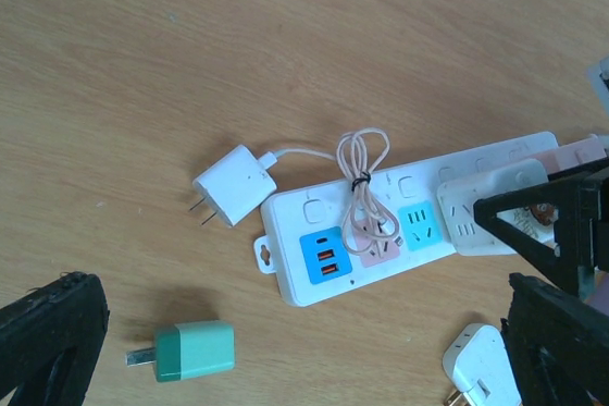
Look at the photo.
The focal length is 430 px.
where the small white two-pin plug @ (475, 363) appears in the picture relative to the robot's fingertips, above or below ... below
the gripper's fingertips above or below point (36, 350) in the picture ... above
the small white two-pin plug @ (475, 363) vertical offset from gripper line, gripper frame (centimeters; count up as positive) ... -22
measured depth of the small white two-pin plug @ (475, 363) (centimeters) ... 33
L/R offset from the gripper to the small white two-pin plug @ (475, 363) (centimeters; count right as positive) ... 14
